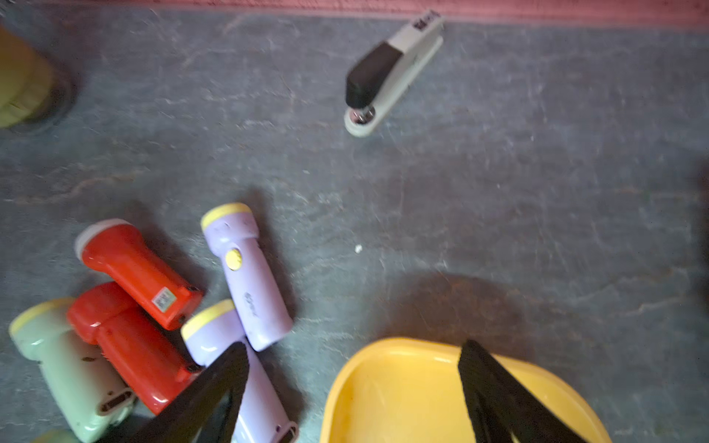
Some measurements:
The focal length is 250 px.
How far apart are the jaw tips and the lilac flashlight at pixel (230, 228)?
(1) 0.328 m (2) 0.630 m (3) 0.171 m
3
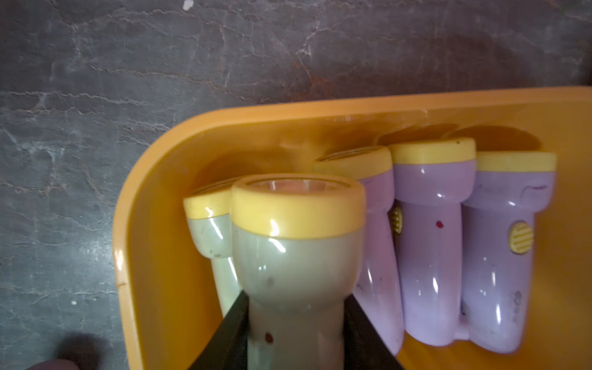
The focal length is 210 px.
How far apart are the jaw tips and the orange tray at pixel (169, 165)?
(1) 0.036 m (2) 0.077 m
2
